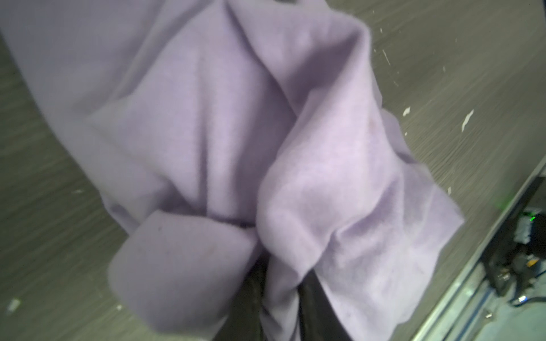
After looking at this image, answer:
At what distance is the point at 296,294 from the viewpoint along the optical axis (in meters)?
0.067

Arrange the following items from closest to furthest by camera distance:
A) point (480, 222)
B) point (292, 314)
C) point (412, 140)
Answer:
1. point (292, 314)
2. point (412, 140)
3. point (480, 222)

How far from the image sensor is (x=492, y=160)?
0.870 ft

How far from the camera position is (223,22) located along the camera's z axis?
0.076m

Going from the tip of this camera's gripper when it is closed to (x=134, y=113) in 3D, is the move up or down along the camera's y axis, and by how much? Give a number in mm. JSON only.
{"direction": "up", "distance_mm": 69}

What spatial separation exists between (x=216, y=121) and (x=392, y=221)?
0.283ft

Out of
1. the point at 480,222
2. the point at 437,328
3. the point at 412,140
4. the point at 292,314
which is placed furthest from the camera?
the point at 480,222

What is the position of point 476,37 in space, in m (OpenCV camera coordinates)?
(0.255, -0.153, 0.246)

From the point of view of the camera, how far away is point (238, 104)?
7.6cm

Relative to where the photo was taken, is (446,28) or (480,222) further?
(480,222)

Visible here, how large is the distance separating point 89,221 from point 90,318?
0.175ft

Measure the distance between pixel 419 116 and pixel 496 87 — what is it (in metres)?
0.168

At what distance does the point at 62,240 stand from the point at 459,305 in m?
0.399

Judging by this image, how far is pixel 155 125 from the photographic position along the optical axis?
74 mm

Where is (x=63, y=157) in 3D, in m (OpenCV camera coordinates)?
(-0.118, -0.003, 0.105)

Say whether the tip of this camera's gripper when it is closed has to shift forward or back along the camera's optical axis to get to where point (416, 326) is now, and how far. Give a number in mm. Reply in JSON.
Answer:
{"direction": "forward", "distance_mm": 124}

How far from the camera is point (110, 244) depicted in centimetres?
11.4

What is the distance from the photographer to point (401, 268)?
0.301 ft

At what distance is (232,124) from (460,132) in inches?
11.49

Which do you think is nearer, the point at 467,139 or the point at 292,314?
the point at 292,314

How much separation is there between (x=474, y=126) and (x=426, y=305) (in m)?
0.218

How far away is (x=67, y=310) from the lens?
0.108 m

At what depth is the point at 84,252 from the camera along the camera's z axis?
110 mm

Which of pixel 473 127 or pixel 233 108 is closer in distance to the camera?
pixel 233 108

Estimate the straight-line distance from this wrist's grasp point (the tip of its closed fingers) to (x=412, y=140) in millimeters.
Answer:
196

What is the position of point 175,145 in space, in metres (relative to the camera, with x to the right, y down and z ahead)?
(-0.041, -0.007, 0.075)

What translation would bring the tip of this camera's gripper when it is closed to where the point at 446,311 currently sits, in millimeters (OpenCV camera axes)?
(205, 119, 140)
